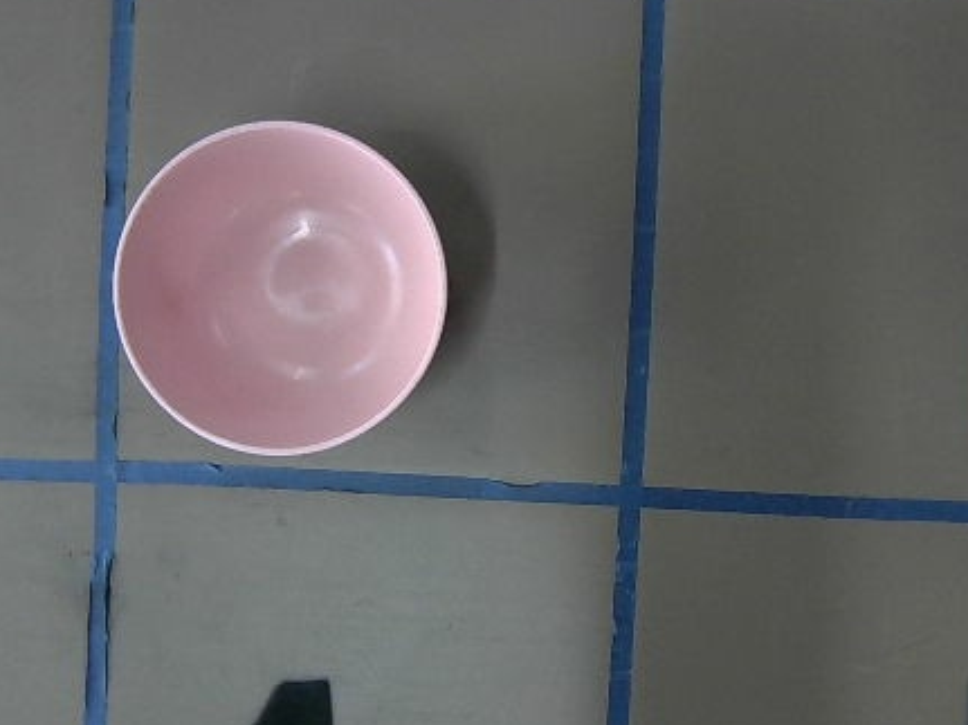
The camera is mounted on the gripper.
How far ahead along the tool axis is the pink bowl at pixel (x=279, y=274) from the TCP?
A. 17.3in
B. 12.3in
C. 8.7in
B
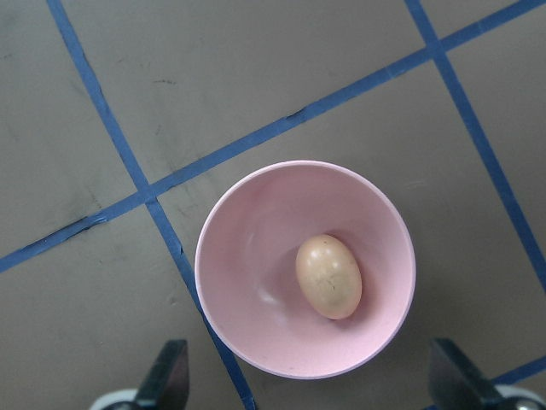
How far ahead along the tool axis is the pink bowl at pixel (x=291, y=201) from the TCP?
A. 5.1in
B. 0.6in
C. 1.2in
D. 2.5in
A
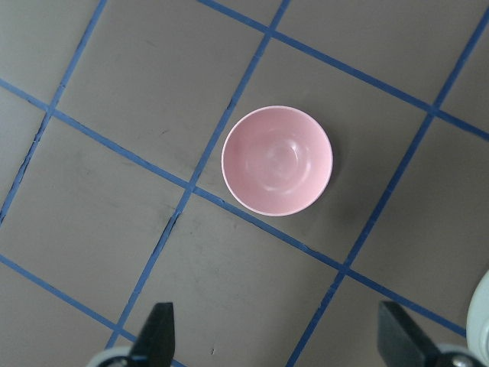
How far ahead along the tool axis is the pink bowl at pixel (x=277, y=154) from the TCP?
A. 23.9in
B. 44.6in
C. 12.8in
C
